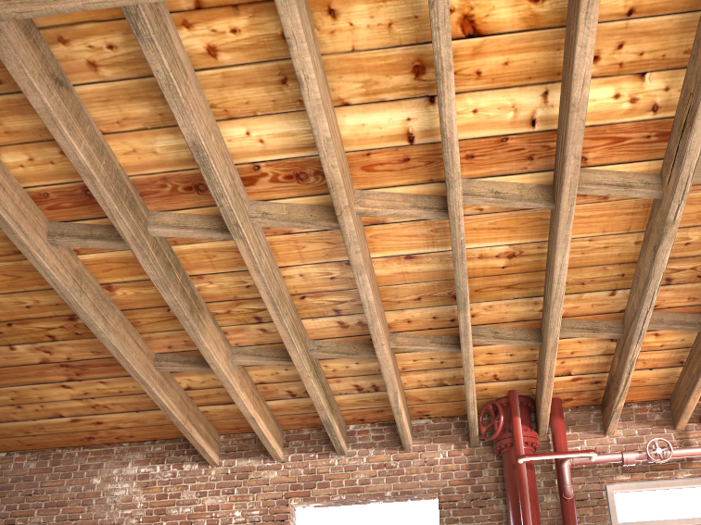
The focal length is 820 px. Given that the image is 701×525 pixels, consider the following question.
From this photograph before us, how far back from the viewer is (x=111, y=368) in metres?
6.34

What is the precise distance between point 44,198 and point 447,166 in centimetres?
224

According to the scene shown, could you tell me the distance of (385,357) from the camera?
5651 millimetres

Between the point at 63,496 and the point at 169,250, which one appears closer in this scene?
the point at 169,250

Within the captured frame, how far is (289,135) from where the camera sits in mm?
4262

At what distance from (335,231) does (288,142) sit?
0.78m

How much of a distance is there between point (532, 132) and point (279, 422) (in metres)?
3.95

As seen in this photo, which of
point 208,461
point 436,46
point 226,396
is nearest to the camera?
point 436,46

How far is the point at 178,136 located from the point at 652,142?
2434mm

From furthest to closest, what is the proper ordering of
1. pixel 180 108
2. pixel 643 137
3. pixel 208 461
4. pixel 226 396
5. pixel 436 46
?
1. pixel 208 461
2. pixel 226 396
3. pixel 643 137
4. pixel 180 108
5. pixel 436 46

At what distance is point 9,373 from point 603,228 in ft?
14.8

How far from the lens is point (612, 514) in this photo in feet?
21.5

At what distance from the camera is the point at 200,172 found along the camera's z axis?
14.7ft

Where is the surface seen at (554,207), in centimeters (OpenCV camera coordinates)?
(113, -30, 455)

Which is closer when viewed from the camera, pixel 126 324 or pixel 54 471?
pixel 126 324

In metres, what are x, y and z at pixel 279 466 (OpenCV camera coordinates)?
(-0.63, 1.82, 7.19)

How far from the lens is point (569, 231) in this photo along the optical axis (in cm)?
448

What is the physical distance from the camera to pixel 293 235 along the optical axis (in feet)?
16.2

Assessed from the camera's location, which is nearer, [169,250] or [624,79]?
[624,79]

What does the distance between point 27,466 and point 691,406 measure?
19.4ft

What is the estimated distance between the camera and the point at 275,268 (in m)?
5.14

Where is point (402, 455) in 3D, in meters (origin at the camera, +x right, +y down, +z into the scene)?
(0.46, 1.69, 7.05)

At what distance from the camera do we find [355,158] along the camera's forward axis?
4.40 m
